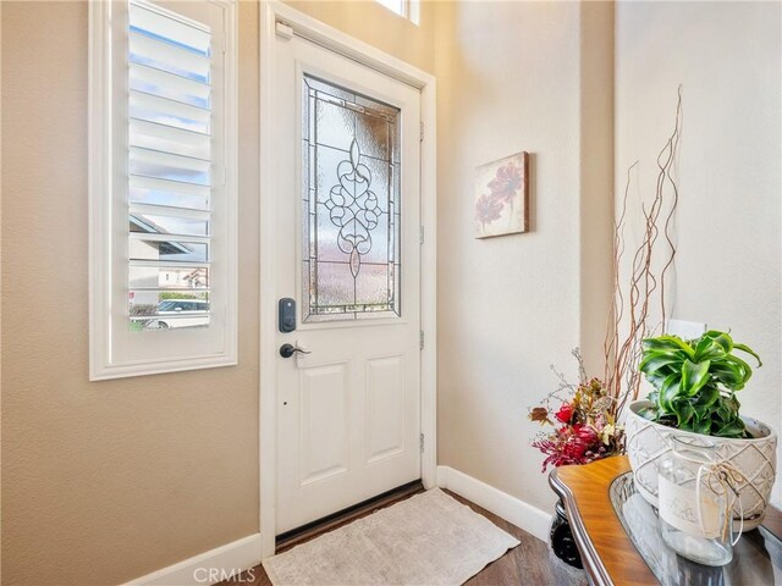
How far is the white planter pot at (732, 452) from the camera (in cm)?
69.5
